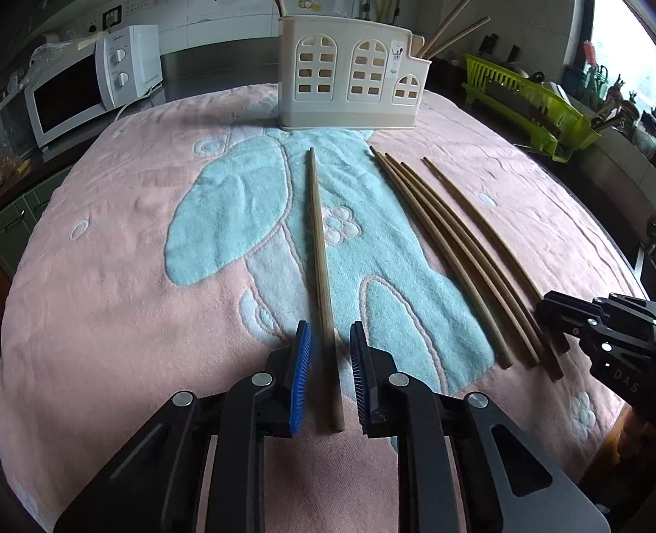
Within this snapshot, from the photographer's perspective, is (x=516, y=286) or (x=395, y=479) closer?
(x=395, y=479)

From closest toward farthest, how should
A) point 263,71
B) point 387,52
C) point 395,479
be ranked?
point 395,479 < point 387,52 < point 263,71

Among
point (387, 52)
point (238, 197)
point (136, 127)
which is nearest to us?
point (238, 197)

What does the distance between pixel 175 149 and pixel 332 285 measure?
0.250 meters

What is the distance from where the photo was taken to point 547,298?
145mm

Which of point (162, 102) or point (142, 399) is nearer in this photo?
point (142, 399)

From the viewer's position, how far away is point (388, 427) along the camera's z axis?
0.065 metres

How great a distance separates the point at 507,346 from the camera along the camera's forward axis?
0.131 m

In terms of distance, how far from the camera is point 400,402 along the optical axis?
0.070m

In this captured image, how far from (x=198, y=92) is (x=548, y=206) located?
0.721 metres

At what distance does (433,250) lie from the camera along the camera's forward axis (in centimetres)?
17.6

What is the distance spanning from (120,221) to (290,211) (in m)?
0.149

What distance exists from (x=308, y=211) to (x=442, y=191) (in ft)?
0.437

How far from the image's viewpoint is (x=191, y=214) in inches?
6.94

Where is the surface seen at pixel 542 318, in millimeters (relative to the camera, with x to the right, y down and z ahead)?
(157, 39, 141)

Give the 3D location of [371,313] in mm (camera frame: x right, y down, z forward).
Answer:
(24, 26, 142)

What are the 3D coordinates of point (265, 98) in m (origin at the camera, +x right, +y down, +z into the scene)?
(-0.108, -0.286, 0.371)

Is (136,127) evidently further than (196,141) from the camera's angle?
Yes

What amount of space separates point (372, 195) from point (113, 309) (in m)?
0.209

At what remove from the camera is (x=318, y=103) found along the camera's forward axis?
10.32 inches

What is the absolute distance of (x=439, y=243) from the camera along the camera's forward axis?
0.176 meters

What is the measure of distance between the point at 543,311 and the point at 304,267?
6.85 inches

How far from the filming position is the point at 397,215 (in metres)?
0.196
